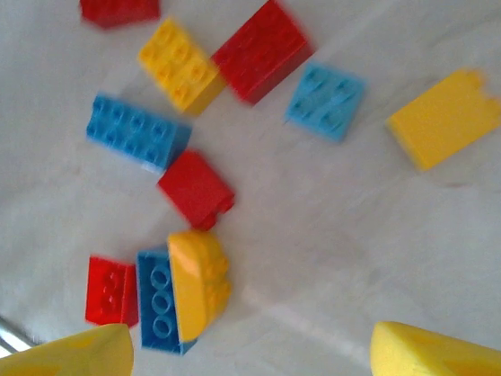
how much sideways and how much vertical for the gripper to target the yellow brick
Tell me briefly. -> 92 mm right and 38 mm up.
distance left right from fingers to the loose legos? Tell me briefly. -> Just about 32 mm left.
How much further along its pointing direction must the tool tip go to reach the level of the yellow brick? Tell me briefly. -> About 97 mm.
